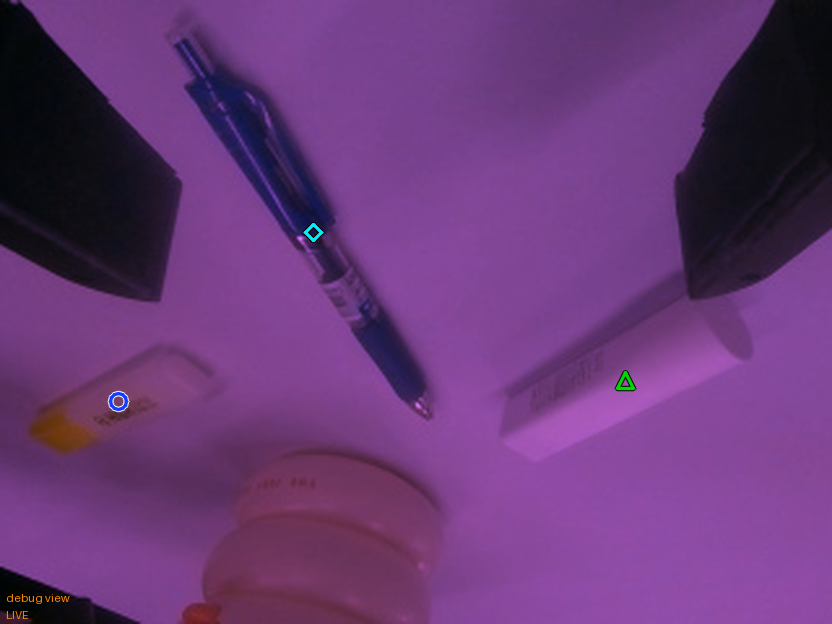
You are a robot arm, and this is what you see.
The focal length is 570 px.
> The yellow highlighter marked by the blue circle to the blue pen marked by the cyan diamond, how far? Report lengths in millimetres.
141
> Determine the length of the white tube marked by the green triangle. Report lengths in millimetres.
90
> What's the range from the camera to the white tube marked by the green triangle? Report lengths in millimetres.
172
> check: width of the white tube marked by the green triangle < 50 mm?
Yes
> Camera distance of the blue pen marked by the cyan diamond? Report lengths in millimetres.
165
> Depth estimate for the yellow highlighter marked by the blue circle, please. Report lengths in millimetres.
238
